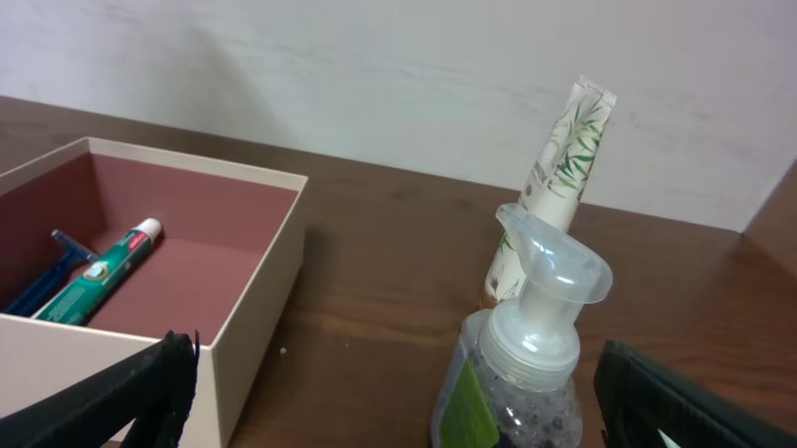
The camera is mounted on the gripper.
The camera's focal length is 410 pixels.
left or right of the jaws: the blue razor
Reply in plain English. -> Left, that's it.
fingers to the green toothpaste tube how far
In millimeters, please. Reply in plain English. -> 293 mm from the fingertips.
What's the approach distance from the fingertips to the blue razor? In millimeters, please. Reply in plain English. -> That'd be 177 mm.
